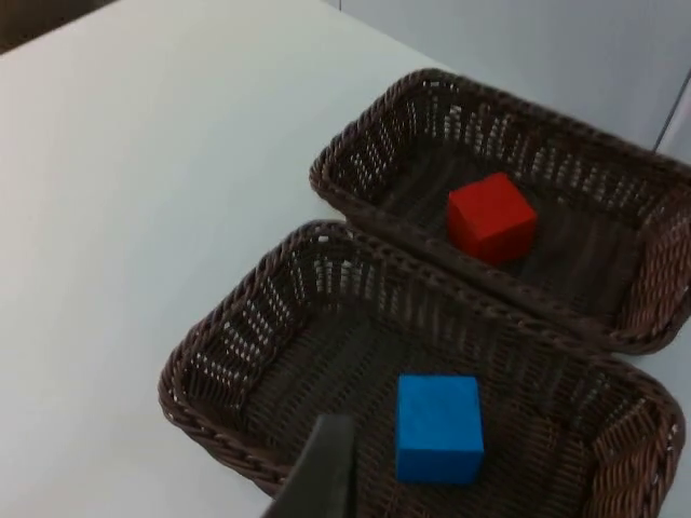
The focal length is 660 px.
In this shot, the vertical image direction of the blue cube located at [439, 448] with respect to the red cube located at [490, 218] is down.
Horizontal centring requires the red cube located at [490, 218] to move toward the left.
